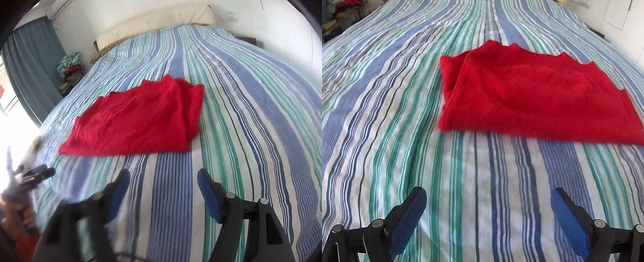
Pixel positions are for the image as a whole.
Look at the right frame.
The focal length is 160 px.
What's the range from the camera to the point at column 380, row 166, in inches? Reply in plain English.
The distance from the camera to the point at column 380, row 166 is 5.7 in.
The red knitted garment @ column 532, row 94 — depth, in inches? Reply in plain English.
The camera sees the red knitted garment @ column 532, row 94 at a depth of 7.7 in.
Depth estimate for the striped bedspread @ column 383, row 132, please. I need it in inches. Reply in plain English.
From the lens, the striped bedspread @ column 383, row 132 is about 6.8 in away.
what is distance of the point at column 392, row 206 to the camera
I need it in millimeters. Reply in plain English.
The distance between the lens and the point at column 392, row 206 is 122 mm.
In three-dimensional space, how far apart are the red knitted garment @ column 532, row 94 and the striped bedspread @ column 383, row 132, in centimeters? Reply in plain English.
The striped bedspread @ column 383, row 132 lies at a distance from the red knitted garment @ column 532, row 94 of about 18.8 cm.
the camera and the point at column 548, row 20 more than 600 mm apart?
yep
